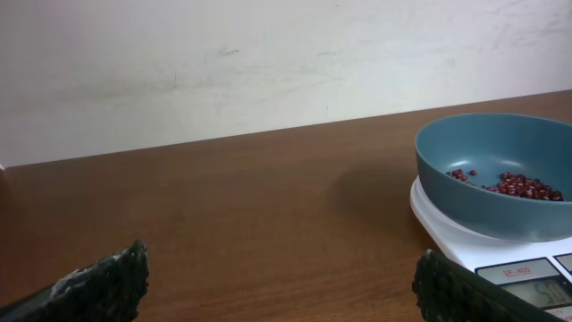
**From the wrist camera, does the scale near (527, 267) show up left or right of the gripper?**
Right.

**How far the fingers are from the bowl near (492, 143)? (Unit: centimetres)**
Roughly 35.6 cm.

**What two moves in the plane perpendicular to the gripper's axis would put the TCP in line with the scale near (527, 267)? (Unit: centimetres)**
Right 21.1 cm, down 12.1 cm.

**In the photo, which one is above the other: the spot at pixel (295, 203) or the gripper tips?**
The spot at pixel (295, 203).

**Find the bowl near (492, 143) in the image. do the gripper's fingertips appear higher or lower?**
Lower.

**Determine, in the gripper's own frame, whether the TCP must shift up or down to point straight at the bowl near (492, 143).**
Down.

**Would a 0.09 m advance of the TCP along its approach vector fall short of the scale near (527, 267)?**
Yes.

